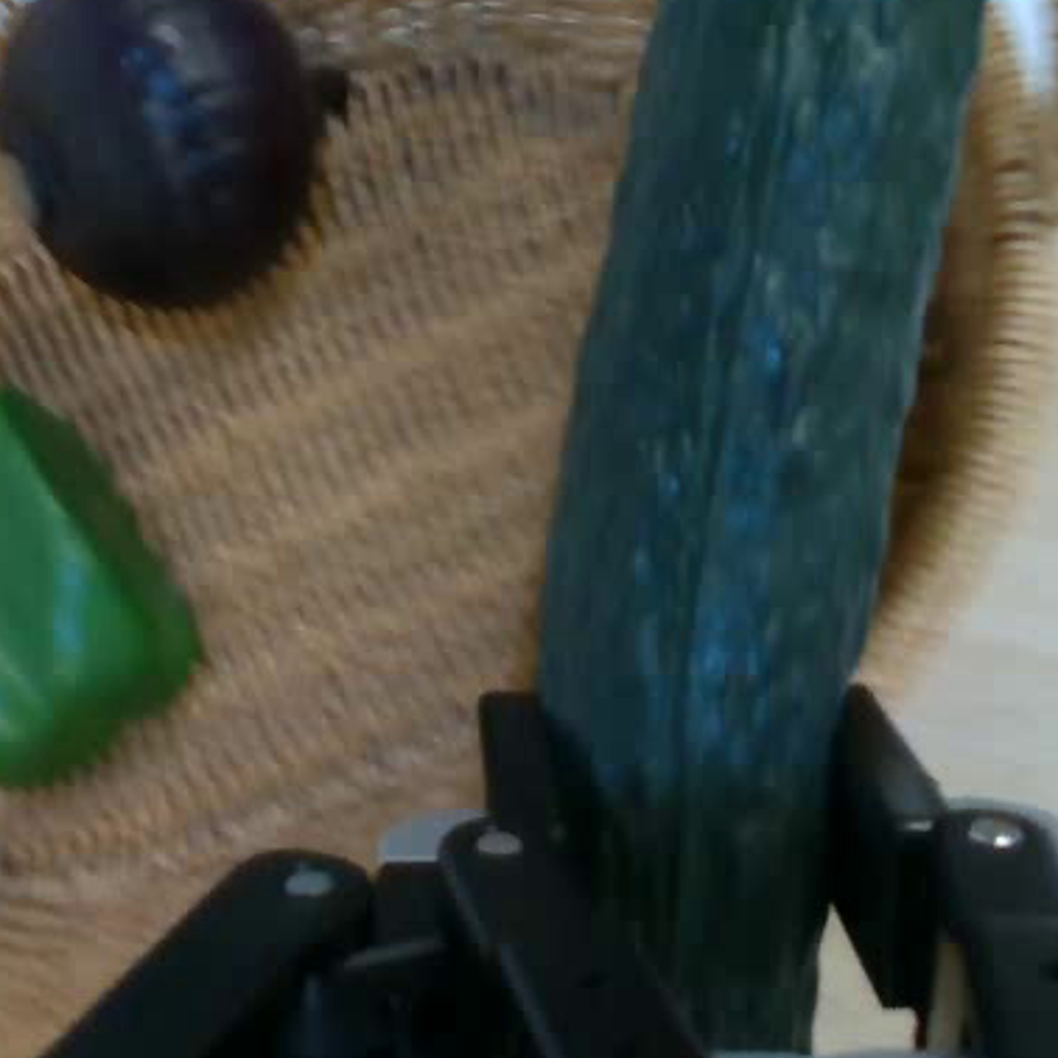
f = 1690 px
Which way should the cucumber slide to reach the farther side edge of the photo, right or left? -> left
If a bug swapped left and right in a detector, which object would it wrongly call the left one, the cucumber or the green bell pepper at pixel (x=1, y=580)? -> the cucumber
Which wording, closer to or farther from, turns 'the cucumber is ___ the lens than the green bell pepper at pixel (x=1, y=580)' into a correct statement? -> closer to
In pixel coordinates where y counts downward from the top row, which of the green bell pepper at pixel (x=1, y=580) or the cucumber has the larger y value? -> the green bell pepper
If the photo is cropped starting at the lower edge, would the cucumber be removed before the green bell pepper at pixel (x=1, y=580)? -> no
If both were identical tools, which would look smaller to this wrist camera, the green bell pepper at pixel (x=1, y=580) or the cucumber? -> the green bell pepper
